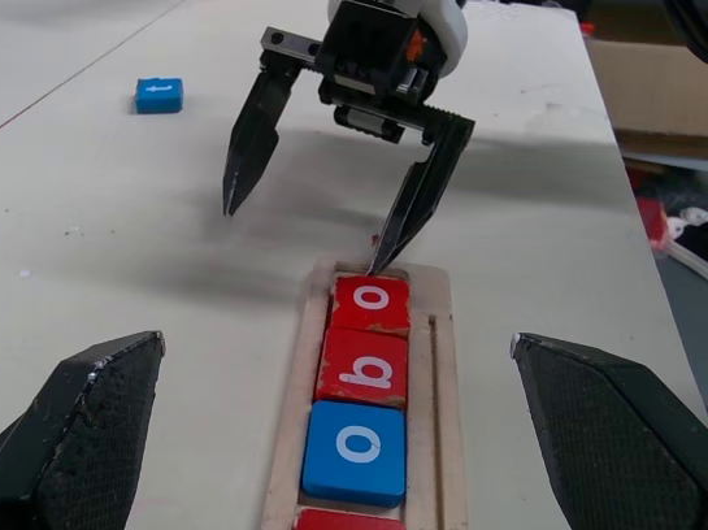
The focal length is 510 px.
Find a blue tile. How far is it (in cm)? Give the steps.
Pixel: (354, 460)
Opposite edges: (307, 447), (405, 460)
Span in pixels = √((405 − 307)² + (460 − 447)²) = 99 px
Real span ≈ 3.1 cm
Depth = focal length × real span ÷ span in pixels = 510 × 3.1 ÷ 99 = 16.0 cm
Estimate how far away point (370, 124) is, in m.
0.25
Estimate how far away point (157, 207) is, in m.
0.27
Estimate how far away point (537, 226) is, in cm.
26.2
